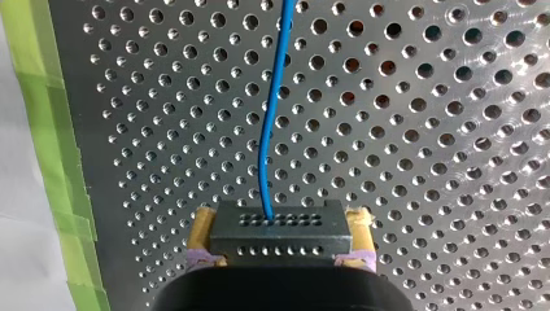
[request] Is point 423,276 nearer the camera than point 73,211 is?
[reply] Yes
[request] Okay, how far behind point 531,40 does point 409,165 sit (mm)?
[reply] 52
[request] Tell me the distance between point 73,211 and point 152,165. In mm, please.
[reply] 106
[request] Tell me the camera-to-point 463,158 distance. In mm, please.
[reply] 239
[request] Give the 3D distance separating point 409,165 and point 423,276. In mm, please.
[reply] 96
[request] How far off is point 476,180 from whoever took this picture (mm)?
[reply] 243
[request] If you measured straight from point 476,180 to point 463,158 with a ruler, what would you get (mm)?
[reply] 17
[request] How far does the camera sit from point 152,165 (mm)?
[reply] 297
